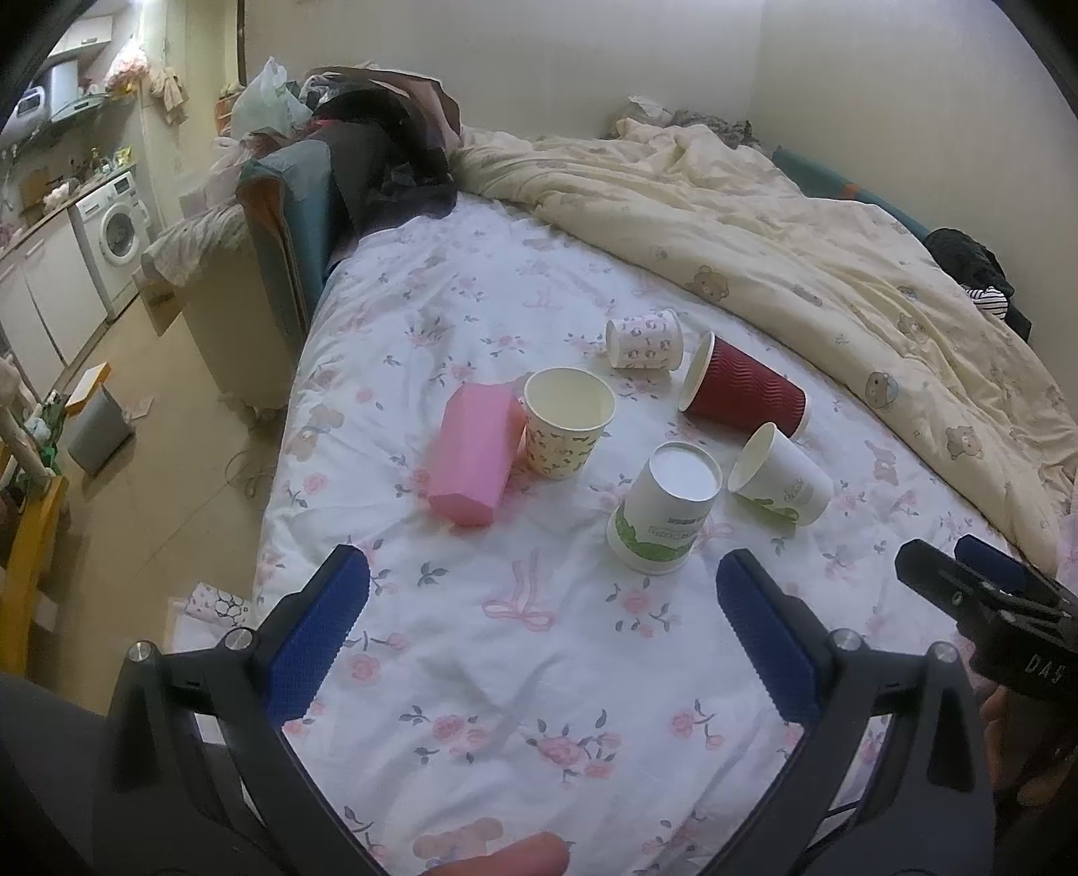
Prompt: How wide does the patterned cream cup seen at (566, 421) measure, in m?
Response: 0.063 metres

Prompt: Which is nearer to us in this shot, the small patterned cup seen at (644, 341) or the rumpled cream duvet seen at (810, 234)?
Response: the small patterned cup

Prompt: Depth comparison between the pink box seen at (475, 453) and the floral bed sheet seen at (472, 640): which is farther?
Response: the pink box

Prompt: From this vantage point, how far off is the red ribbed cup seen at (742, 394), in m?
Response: 0.360 metres

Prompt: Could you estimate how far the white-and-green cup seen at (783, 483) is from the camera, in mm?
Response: 296 millimetres

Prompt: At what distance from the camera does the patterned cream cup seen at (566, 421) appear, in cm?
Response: 29.8 centimetres

